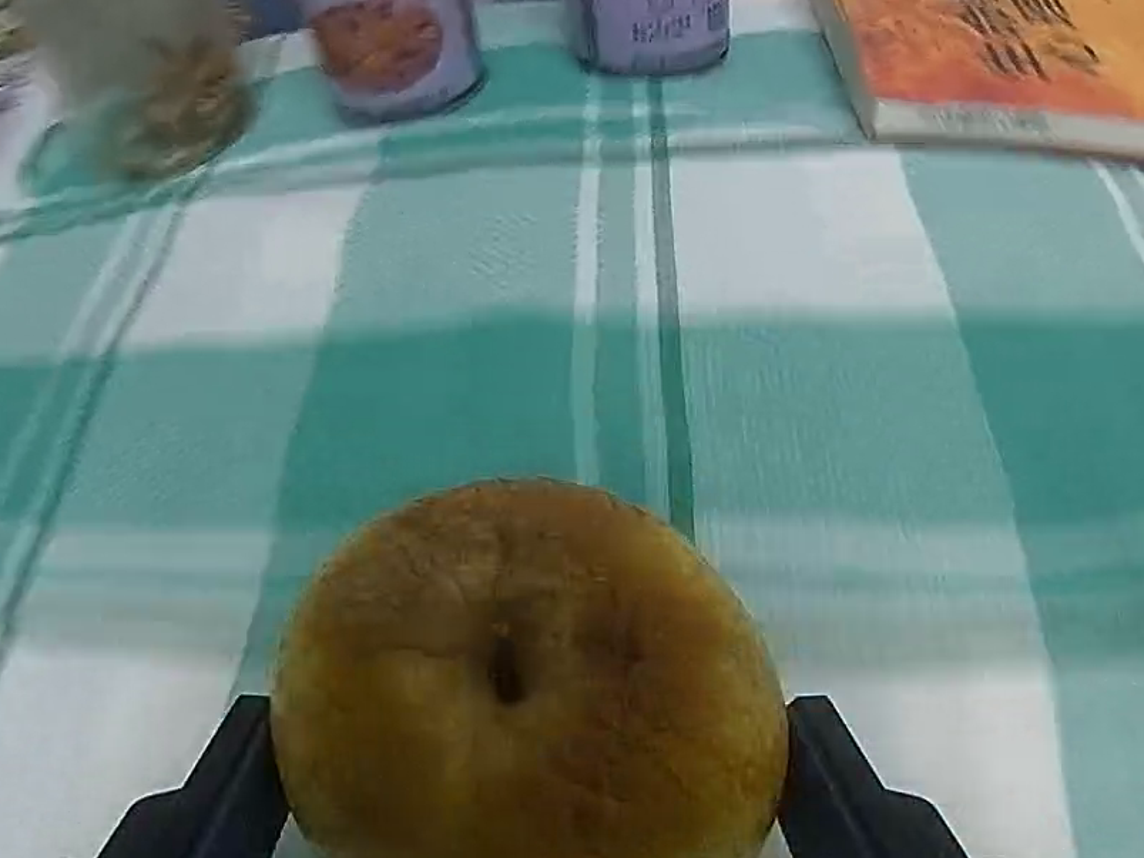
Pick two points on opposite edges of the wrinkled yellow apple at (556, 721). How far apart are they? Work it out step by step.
Physical size ≈ 5.7 cm
Endpoints: (272, 721), (784, 721)
Apparent size = 784 - 272 = 512 px
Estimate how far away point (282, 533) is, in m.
0.207
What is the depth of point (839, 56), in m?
0.287
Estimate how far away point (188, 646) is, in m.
0.193
